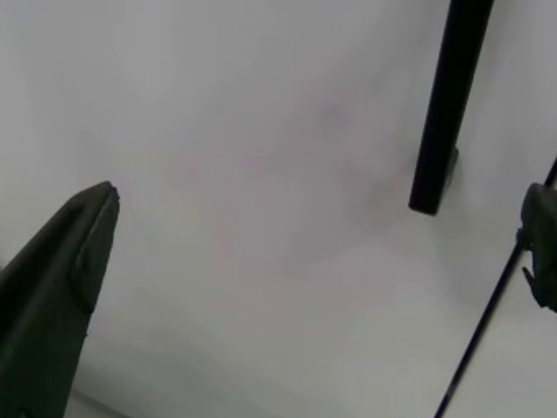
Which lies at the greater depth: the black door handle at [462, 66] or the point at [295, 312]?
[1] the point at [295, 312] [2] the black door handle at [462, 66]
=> 1
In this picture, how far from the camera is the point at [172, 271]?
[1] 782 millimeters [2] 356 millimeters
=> 2
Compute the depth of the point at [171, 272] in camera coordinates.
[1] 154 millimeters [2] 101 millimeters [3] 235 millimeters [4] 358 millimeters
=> 4
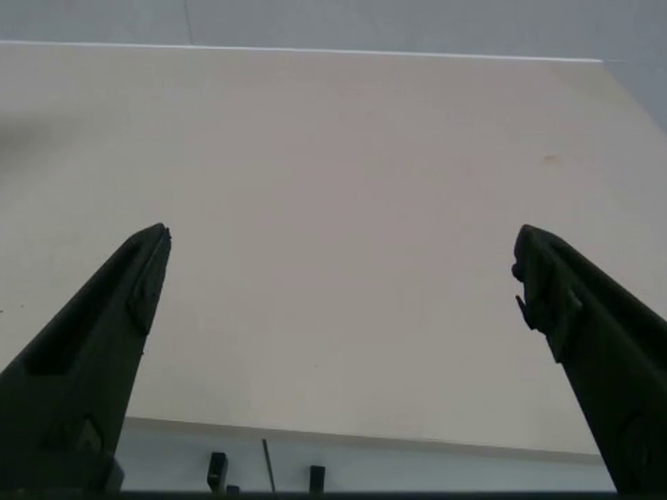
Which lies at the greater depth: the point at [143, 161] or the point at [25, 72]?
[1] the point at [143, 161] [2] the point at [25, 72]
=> 2
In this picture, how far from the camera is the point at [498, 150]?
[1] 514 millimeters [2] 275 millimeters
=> 1
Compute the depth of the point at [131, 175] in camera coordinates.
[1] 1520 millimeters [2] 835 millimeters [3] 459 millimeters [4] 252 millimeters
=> 3
